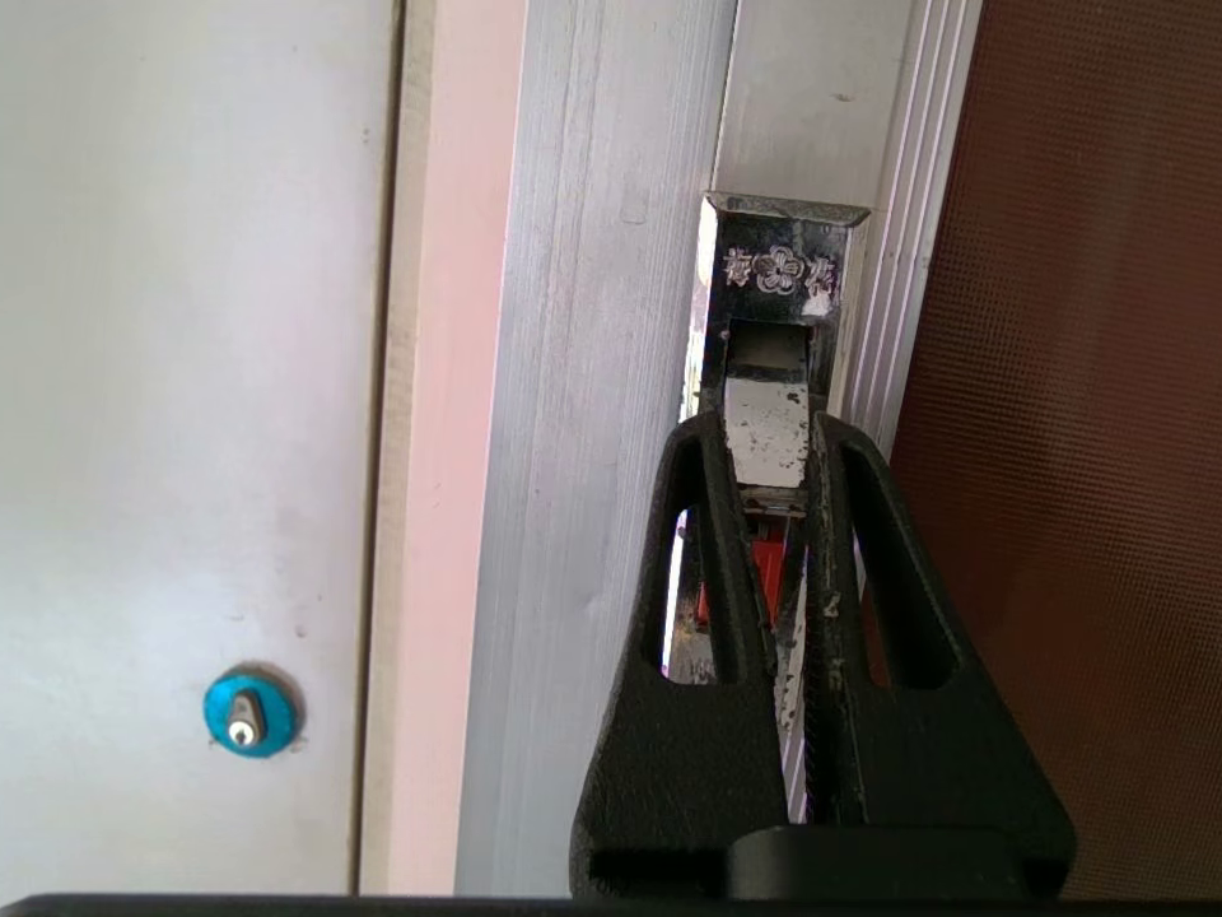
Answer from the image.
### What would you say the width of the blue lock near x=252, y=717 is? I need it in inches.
2.1in

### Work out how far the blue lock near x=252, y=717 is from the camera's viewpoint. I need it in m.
0.440m

